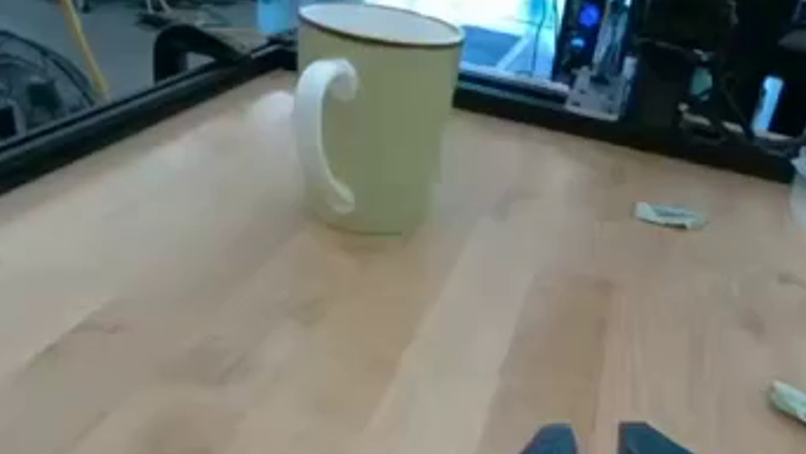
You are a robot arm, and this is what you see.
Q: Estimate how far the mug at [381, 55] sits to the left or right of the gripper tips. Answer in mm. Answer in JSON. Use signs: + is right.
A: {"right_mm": -85}
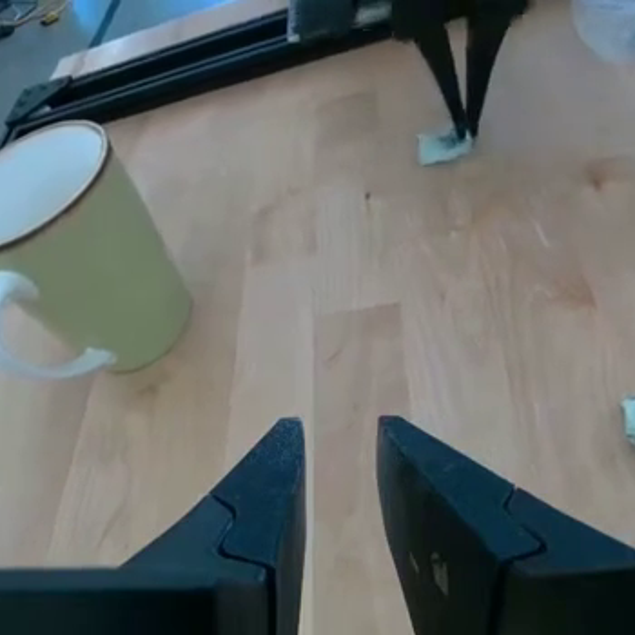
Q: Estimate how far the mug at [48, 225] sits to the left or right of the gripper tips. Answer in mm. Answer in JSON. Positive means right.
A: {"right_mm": -114}
